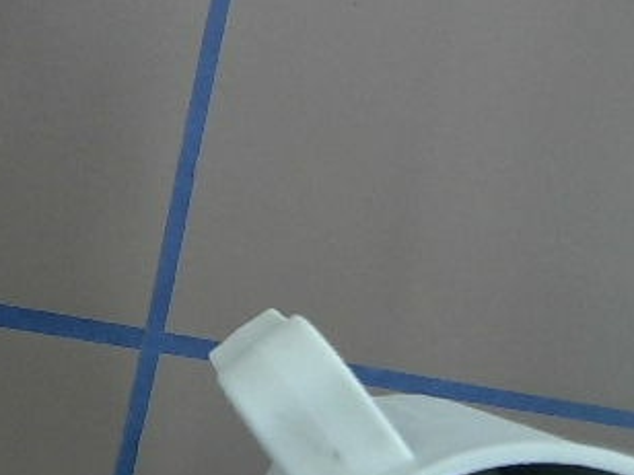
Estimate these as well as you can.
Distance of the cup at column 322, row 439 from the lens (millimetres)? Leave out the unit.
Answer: 179
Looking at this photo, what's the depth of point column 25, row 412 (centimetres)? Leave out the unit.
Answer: 41.6
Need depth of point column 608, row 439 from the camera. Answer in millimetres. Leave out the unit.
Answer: 596
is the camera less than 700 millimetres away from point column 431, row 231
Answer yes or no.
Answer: yes
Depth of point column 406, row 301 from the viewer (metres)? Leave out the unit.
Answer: 0.516
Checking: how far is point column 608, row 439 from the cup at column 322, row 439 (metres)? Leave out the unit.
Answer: 0.457
